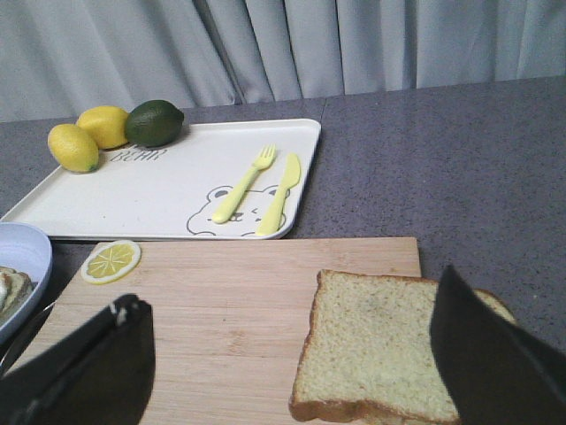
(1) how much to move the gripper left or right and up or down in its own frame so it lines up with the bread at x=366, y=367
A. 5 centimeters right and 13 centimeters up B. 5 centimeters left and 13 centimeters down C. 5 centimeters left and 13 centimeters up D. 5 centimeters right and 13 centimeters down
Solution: D.
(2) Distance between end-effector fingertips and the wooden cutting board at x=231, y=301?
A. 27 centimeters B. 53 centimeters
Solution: A.
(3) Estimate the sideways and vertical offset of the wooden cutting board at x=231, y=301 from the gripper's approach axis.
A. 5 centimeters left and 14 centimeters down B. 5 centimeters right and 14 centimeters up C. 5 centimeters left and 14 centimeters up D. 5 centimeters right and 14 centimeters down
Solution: A.
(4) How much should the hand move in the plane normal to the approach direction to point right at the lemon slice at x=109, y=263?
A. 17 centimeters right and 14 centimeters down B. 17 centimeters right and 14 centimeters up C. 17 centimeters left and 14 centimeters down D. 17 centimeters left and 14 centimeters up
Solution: C.
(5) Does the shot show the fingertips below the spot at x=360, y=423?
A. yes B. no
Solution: B.
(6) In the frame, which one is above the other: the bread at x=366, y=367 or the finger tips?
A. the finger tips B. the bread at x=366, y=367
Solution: A.
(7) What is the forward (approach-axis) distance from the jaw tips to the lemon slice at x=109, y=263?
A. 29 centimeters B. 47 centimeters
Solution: A.
